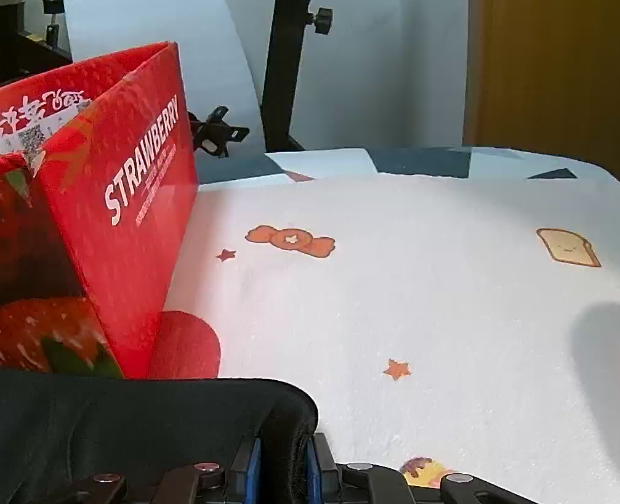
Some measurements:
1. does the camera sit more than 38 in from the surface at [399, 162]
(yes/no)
No.
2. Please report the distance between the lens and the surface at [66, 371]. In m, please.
0.178
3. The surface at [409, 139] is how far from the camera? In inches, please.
43.3
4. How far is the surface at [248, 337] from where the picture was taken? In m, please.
0.231
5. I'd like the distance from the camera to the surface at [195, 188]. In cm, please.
36.6
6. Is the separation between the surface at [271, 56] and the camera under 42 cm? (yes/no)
No.
